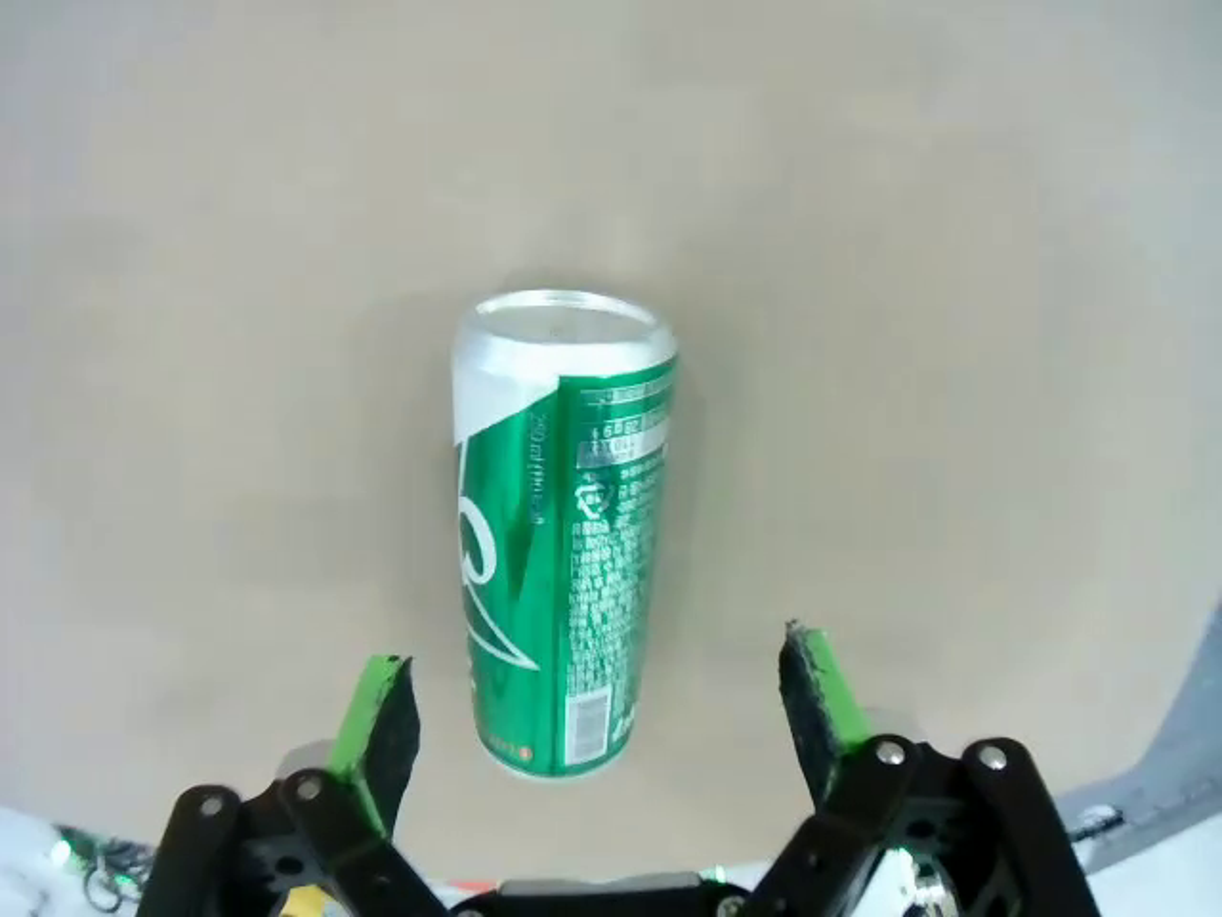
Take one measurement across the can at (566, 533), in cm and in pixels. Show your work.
Real size ≈ 4.9 cm
Edges: (459, 533), (655, 533)
Size in pixels = 655 - 459 = 196 px
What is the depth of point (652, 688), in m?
0.247
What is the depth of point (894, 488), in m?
0.209
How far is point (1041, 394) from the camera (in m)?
0.194
